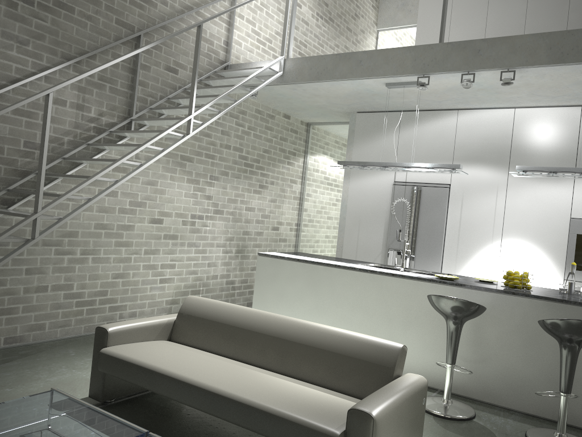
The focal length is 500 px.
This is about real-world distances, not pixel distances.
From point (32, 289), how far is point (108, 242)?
0.90 metres

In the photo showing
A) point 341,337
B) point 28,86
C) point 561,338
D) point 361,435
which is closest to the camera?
point 361,435

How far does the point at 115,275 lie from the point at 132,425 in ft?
9.97

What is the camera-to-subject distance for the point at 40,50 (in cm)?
449

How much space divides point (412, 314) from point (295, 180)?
4010 millimetres

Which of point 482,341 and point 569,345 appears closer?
point 569,345

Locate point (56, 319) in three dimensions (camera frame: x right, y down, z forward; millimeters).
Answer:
(-2260, 972, 4858)

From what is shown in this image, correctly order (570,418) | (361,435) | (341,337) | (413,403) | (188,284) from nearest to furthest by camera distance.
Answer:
(361,435)
(413,403)
(341,337)
(570,418)
(188,284)

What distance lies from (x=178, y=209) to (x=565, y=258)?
4506 mm

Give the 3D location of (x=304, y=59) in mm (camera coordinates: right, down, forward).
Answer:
(164, -1866, 5922)

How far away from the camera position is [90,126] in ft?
16.4

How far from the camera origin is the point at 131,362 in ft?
10.4

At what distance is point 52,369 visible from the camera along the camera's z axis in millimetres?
4057

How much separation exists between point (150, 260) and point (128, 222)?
55cm

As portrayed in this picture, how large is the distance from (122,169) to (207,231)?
5.08 ft

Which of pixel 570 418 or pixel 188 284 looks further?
pixel 188 284

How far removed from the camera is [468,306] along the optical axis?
3.82 meters

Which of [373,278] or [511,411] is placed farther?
[373,278]

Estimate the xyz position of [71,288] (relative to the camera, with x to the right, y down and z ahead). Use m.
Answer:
(-2.16, 0.69, 4.97)

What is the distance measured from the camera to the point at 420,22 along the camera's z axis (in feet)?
29.4

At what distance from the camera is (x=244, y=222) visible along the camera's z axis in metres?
7.19

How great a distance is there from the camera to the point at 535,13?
7.96m

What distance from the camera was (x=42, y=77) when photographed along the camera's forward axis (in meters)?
4.54
